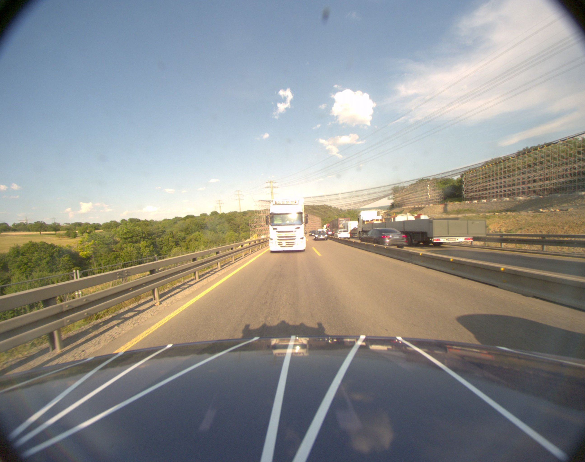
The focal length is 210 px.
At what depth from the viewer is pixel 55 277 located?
3745 cm

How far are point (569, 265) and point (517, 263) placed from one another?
1.29 meters

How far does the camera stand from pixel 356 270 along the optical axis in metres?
7.94

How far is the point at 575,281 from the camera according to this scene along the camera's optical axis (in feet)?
17.9

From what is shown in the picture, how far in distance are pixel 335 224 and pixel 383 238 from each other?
37.1 meters

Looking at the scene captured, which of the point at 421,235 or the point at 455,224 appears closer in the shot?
the point at 455,224

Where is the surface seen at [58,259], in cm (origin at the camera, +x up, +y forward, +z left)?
(-901, 7180, 8222)

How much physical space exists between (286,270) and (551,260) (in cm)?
1103

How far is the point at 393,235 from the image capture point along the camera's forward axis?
12910 millimetres

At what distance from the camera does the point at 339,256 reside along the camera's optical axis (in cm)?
1179

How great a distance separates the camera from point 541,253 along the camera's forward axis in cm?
987

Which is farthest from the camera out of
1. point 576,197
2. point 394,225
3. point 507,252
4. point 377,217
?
point 576,197

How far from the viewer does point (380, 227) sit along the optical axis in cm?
2059

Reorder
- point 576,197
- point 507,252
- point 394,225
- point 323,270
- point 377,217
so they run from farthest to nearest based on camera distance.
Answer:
point 576,197
point 377,217
point 394,225
point 507,252
point 323,270

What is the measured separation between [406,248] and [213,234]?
7404 centimetres

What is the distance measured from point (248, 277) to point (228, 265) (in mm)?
3368

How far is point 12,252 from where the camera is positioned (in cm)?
6641

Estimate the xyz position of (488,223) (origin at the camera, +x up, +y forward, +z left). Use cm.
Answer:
(341, 7212, -6831)

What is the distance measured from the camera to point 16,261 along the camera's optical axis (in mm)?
65600

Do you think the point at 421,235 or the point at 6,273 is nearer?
the point at 421,235

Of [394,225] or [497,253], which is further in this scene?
[394,225]

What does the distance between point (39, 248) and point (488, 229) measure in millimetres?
153202

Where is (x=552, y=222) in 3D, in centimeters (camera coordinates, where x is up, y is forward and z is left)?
(299, 5430, -6837)
